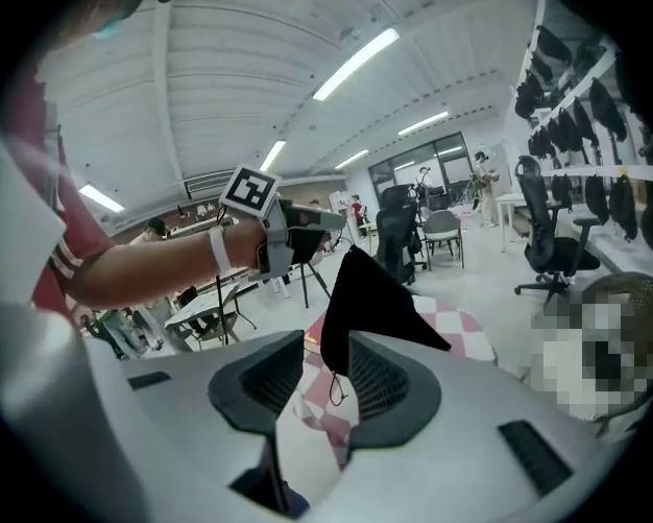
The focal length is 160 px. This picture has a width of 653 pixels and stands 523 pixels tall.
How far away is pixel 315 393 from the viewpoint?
30.9cm

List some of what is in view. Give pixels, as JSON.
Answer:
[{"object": "loose string", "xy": [335, 387]}]

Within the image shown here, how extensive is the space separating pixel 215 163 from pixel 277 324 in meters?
3.269

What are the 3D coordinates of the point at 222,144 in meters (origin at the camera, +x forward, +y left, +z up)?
(1.990, 1.789, 2.002)

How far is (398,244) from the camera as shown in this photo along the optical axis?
125.6cm

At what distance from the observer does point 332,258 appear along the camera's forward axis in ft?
13.438

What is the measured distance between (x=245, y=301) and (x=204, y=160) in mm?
2878

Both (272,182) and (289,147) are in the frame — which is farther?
(289,147)

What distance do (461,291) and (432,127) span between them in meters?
4.720

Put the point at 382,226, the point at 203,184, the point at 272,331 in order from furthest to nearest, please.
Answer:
1. the point at 203,184
2. the point at 272,331
3. the point at 382,226

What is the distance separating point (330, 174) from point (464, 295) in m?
5.027

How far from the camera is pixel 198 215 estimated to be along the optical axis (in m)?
2.824

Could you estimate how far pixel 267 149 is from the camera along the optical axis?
2.765 metres

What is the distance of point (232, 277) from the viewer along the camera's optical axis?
325.8 centimetres

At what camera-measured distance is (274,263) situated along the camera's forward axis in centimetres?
21.6

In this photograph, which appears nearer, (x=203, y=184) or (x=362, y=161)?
(x=203, y=184)

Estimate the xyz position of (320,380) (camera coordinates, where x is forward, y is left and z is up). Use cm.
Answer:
(34.0, 1.3, -29.8)

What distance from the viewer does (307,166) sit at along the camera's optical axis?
177.15 inches
